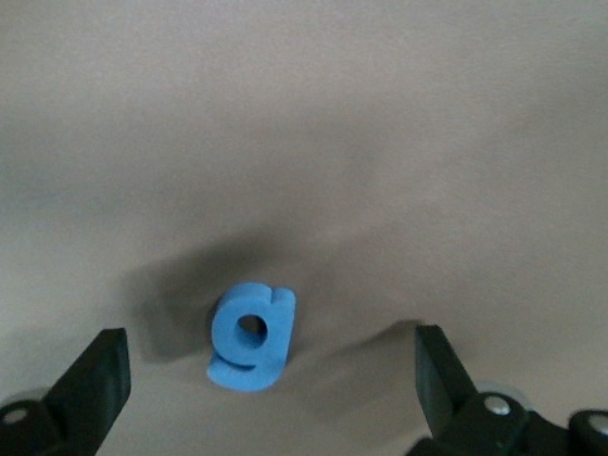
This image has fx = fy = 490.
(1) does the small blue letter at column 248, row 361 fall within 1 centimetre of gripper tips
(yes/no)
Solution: no
